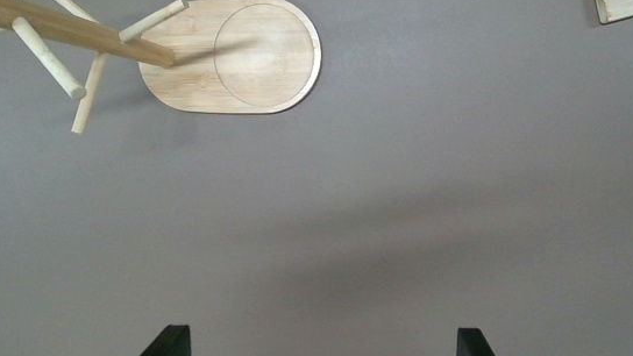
Relative to my fingertips, how far to the side is the rack located at (240, 56)? 0.123 m to the left
Teleop check — nudging the hand 0.18 m forward, would it still be short of the rack located at (240, 56)? Yes
How far above or below the gripper's pointing line is the rack located at (240, 56) in the wrist camera image? 0.158 m up
